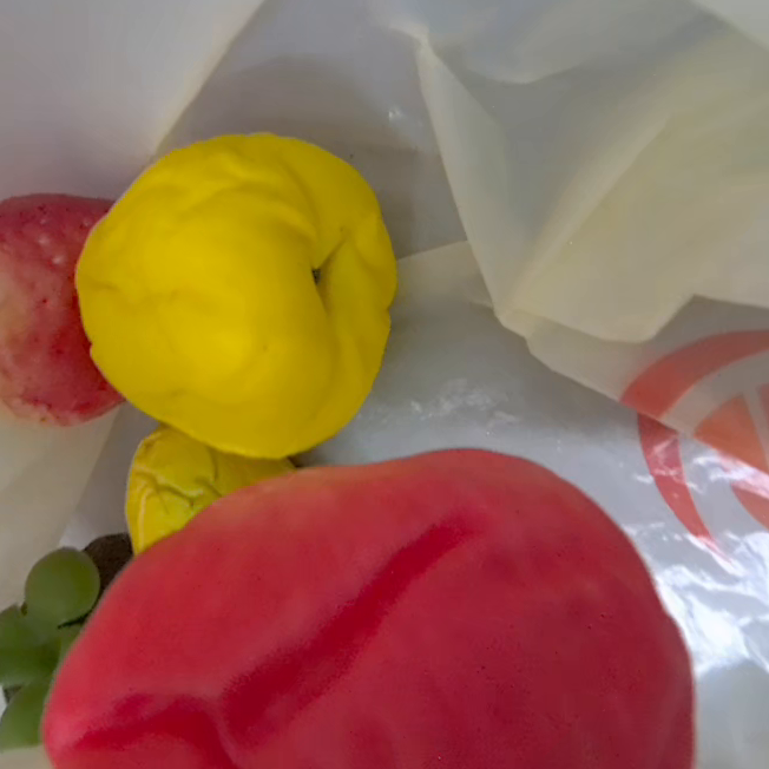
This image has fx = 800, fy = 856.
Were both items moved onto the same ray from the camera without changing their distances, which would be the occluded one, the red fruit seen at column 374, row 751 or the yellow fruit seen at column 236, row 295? the yellow fruit
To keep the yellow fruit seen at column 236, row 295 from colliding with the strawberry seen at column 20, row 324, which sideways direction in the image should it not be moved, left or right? left
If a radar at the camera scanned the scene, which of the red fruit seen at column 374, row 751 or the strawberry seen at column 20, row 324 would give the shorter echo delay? the red fruit
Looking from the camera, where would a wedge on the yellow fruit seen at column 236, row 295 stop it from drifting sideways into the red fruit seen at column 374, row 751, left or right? right
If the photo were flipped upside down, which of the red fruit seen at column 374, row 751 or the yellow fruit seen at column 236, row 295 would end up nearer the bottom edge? the yellow fruit
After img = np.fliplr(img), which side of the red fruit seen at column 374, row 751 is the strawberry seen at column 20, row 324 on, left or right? right
